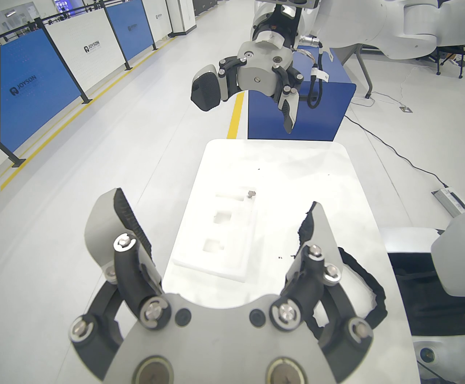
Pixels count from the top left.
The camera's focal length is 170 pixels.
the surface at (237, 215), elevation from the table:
2.3 cm
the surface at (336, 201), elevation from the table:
0.0 cm
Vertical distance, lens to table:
48.1 cm
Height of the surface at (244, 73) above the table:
40.0 cm
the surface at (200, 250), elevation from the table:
2.0 cm
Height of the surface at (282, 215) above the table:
0.0 cm
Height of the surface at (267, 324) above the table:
41.1 cm
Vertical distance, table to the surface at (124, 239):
41.5 cm
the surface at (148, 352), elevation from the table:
41.6 cm
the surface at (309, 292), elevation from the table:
40.4 cm
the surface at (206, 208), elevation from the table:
2.2 cm
